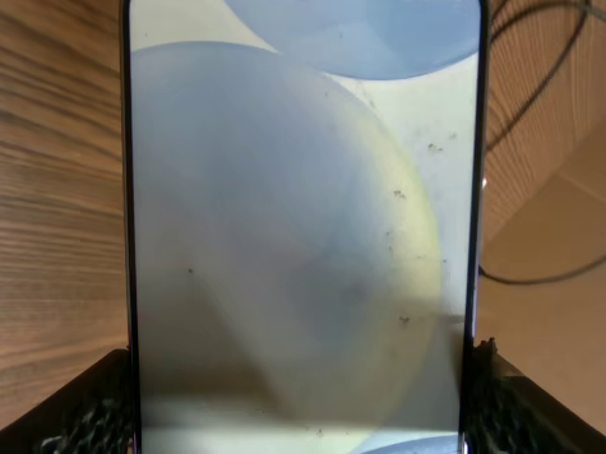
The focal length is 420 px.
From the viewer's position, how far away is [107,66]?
15.2cm

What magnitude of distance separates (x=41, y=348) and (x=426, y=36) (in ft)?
0.804

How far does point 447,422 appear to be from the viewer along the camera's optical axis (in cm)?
9.2

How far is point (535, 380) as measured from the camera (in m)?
0.707

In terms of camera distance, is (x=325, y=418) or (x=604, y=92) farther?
(x=604, y=92)

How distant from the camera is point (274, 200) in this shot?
0.081m

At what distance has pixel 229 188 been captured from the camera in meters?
0.080

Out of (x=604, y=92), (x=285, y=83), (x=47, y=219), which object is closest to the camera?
(x=285, y=83)

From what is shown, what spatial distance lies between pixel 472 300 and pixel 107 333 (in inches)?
9.08

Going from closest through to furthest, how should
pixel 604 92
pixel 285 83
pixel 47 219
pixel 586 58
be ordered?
pixel 285 83
pixel 47 219
pixel 586 58
pixel 604 92

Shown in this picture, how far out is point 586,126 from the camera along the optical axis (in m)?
0.673

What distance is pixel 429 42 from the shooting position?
7.8 centimetres

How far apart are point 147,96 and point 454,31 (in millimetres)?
59

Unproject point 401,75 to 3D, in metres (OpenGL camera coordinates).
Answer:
(0.018, 0.029, -0.079)

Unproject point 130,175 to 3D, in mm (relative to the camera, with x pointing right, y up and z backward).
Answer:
(-33, 10, -78)

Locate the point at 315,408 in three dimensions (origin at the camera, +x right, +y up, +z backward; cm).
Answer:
(0.3, -4.0, -9.1)

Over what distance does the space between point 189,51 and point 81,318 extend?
0.203 m

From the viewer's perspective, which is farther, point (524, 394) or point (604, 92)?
point (604, 92)

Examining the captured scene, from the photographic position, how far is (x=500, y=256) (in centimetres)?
76.5

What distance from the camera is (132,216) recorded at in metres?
0.079

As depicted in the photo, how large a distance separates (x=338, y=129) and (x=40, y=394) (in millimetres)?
267
